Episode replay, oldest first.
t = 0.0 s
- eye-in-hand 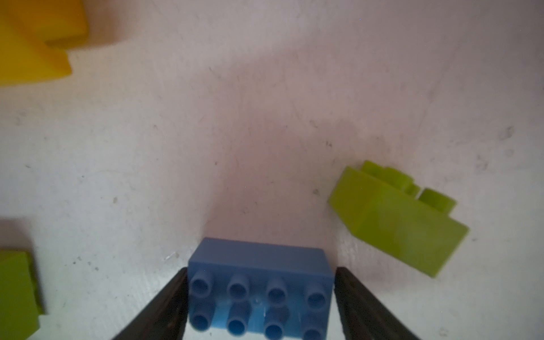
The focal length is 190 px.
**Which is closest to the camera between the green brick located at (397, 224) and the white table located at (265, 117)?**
The green brick.

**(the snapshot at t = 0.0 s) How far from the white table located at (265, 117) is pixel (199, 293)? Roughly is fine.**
77 millimetres.

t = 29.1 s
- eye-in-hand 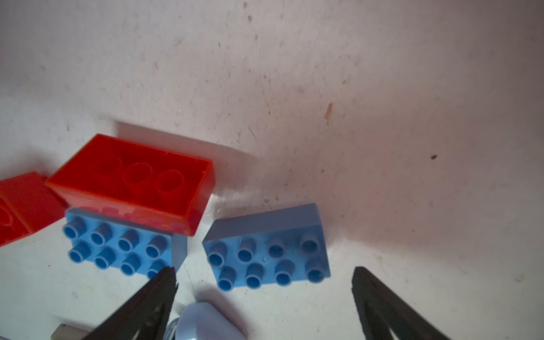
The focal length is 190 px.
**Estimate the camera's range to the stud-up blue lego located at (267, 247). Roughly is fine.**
95 millimetres.

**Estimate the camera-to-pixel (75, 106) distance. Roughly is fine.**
106 millimetres.

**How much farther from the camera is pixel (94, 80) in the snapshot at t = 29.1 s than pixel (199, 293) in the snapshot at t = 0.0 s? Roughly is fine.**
20 millimetres.

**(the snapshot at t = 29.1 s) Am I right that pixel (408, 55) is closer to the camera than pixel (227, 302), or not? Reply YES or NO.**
YES.

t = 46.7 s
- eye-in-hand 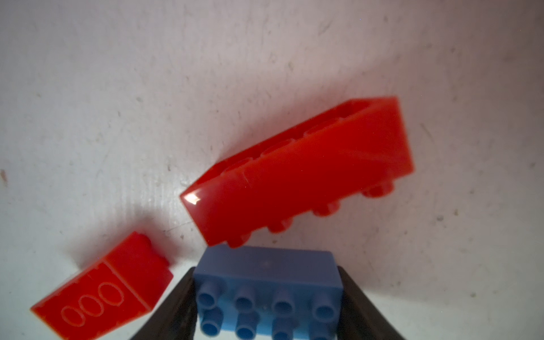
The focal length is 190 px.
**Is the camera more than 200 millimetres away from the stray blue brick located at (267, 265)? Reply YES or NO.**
NO.

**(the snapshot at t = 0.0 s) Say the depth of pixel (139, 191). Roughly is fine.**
100 millimetres.

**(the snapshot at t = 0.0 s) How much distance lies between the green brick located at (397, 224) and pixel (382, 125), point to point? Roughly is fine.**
43 millimetres.

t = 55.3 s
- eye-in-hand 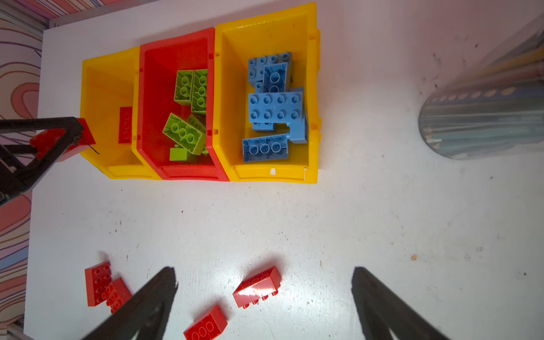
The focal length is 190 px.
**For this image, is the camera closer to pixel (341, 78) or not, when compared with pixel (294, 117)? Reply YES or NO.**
NO.

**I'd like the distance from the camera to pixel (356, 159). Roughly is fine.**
254 millimetres.

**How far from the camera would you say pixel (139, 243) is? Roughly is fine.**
363 millimetres.

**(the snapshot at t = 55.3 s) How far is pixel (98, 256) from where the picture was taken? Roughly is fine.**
395 millimetres.

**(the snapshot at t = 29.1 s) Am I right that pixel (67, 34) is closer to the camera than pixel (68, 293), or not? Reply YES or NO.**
YES.

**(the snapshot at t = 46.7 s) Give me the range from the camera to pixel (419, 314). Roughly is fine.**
98 millimetres.

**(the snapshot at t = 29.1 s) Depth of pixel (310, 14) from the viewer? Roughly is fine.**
81 millimetres.

